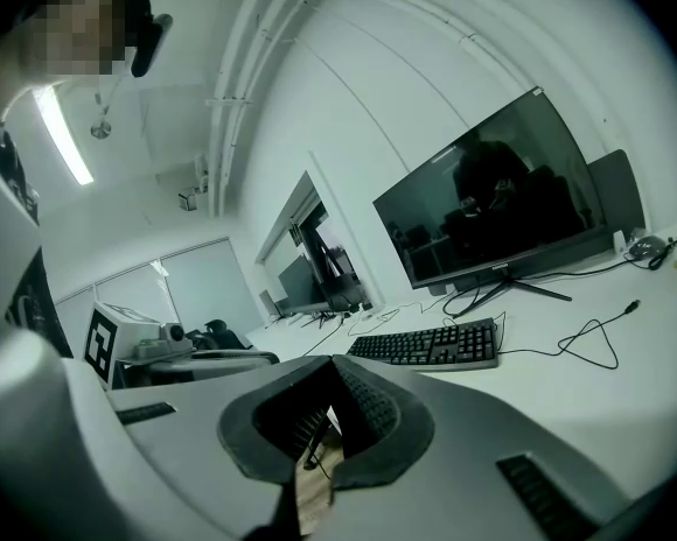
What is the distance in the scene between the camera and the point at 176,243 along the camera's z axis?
2.220 meters

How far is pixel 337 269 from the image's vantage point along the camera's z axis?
175.1 centimetres

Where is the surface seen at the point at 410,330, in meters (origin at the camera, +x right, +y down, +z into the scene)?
(0.247, 0.206, 0.570)

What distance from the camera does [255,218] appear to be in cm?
223.3

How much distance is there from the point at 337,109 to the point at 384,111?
1.050ft

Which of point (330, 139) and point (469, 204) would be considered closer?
point (469, 204)

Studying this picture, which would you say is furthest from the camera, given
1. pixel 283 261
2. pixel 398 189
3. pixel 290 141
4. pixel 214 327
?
pixel 283 261

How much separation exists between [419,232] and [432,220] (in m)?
0.060

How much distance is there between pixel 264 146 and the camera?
146.6 centimetres

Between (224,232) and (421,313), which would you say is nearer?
(421,313)

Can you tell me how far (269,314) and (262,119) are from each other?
8.961 ft

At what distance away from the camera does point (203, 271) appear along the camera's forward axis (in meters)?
2.424

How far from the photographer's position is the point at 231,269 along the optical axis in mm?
2693

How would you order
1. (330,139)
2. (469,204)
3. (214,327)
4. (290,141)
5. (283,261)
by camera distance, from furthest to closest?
1. (283,261)
2. (214,327)
3. (290,141)
4. (330,139)
5. (469,204)

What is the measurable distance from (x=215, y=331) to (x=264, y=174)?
1821mm

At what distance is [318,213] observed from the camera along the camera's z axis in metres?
1.631

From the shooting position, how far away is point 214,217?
264.6cm

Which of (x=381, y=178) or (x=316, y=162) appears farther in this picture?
(x=316, y=162)

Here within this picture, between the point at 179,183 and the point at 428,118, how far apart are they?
12.363ft

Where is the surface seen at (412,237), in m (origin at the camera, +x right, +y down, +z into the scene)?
(0.253, -0.113, 0.576)

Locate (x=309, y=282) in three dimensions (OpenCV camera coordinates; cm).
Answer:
(-17.9, 7.7, 109.9)

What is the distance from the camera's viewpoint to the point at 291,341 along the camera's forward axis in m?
1.125

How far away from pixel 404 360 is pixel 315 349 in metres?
0.505
